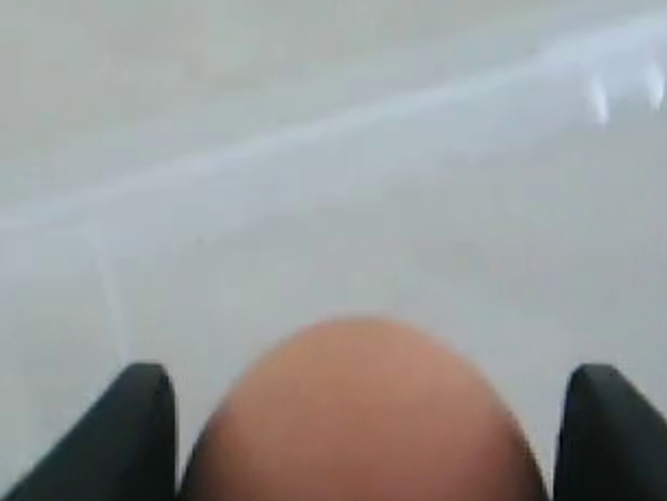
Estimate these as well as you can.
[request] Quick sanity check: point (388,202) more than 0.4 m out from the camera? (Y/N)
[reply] N
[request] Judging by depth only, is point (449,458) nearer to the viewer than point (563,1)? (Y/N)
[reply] Y
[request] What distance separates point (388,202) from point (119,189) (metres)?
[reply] It's about 0.060 m.
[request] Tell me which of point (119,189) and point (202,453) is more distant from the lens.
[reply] It's point (119,189).
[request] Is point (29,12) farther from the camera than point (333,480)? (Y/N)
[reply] Y
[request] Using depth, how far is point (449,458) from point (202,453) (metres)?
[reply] Just about 0.027 m.
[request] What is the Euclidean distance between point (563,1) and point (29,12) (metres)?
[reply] About 0.122 m, straight-line.
